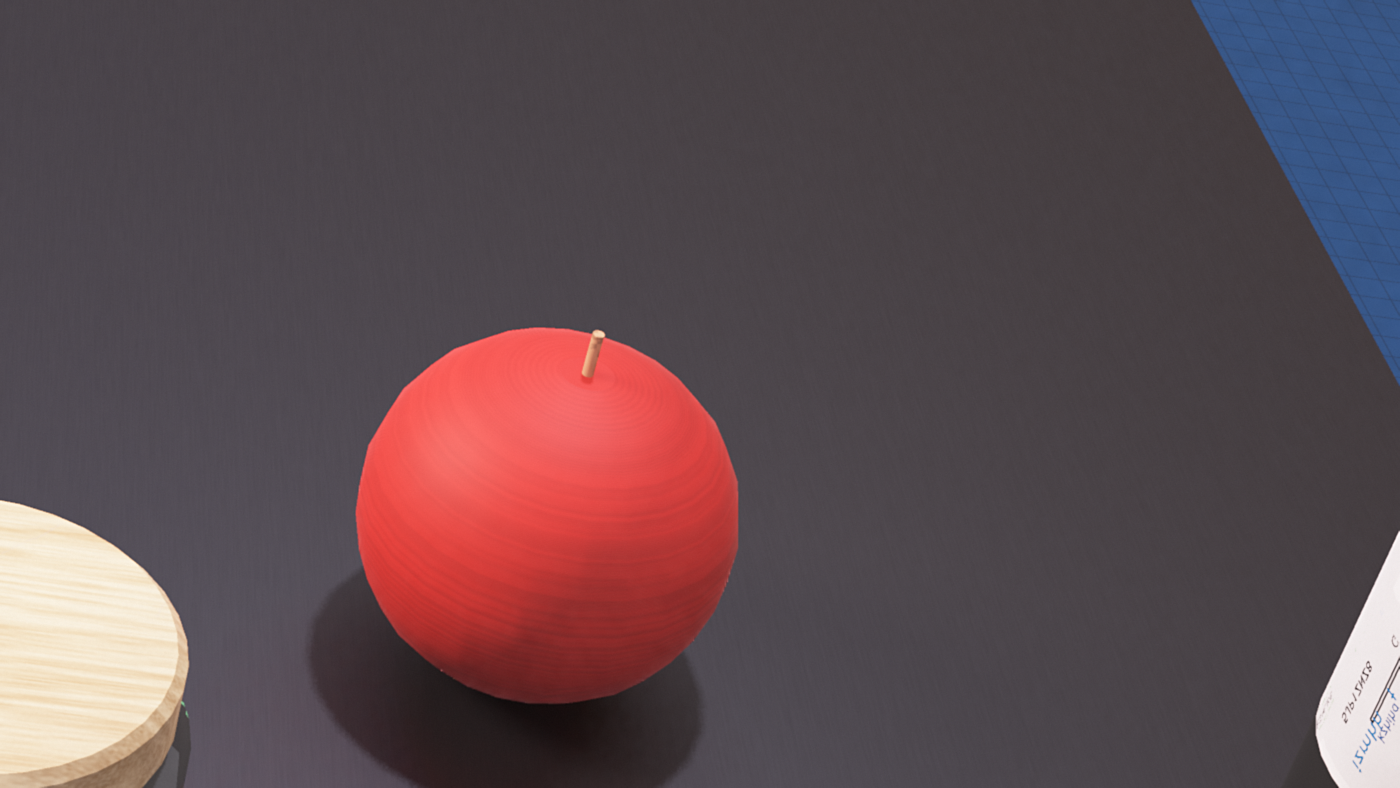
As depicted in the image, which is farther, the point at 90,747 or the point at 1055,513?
the point at 1055,513

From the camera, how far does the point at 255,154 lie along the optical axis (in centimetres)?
84.1

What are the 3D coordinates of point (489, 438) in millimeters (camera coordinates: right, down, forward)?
(-43, 9, 645)

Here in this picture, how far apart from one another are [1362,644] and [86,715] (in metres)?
0.282

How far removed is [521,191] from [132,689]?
360 millimetres

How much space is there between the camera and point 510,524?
2.098 ft

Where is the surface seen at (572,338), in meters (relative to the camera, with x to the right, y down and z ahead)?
(-0.027, -0.012, 0.672)

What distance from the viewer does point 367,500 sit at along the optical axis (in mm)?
664

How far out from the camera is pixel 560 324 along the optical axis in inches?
31.92

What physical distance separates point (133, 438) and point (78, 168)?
114 millimetres

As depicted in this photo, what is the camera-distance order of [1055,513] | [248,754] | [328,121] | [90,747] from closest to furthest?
[90,747], [248,754], [1055,513], [328,121]

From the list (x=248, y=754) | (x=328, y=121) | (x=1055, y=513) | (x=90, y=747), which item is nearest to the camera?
(x=90, y=747)

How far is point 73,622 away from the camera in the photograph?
0.527 meters

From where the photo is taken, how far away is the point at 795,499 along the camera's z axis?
77.3 centimetres

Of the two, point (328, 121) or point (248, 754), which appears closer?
point (248, 754)

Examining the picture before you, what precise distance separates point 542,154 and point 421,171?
3.9 cm

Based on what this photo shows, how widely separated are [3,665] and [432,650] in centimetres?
15.8

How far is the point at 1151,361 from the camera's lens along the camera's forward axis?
2.847ft

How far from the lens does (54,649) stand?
521 mm

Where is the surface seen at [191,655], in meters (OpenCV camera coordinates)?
(-0.108, 0.055, 0.672)

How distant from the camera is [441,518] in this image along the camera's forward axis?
64.4 centimetres

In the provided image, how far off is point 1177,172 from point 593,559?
375 millimetres
